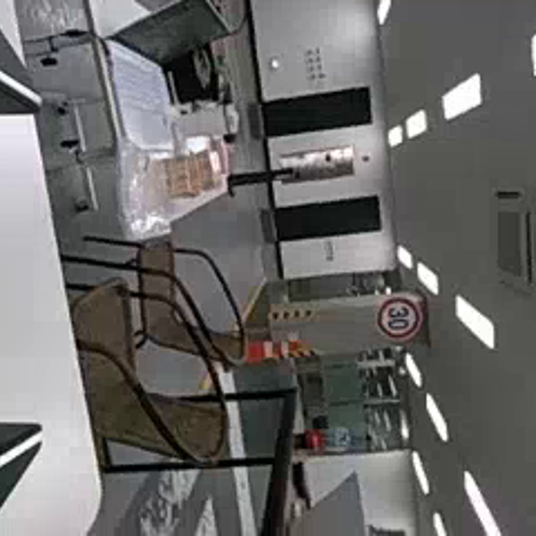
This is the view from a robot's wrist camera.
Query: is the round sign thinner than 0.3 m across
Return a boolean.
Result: False
